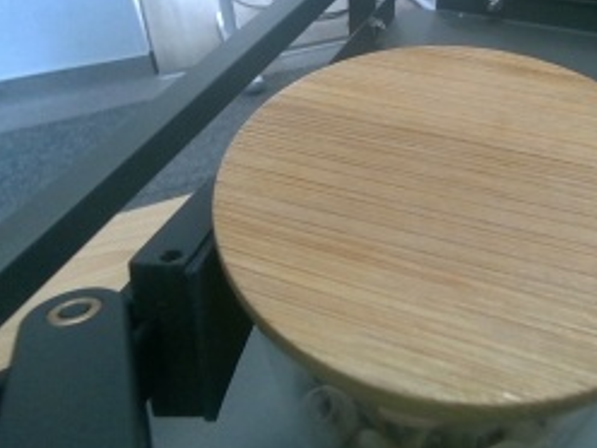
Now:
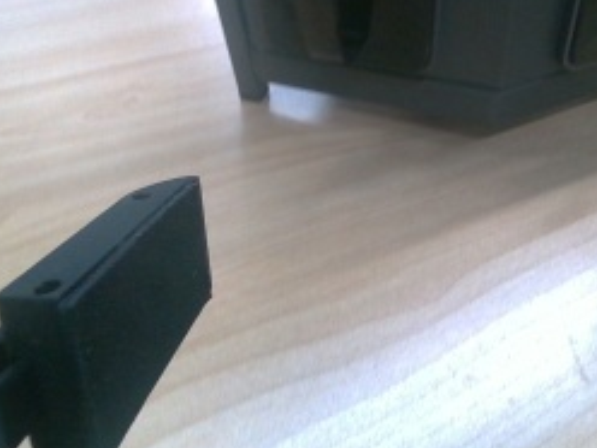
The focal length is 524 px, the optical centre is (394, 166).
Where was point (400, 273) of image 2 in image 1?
out of view
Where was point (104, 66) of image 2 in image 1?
out of view
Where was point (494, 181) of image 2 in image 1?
out of view
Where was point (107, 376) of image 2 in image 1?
on the gripper
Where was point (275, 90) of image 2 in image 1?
out of view
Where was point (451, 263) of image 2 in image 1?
out of view
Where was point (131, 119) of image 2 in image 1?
out of view
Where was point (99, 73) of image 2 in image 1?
out of view
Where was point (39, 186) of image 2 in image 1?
out of view
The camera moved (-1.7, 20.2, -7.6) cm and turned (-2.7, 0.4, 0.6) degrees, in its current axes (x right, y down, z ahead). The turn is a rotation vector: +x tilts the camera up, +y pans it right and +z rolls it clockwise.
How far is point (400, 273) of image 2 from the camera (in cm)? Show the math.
Same point in image 1: out of view, so can't triangulate
Depth by eye ≈ 20.8 cm
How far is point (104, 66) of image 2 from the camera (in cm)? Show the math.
Same point in image 1: out of view, so can't triangulate
Depth by eye ≈ 30.5 cm
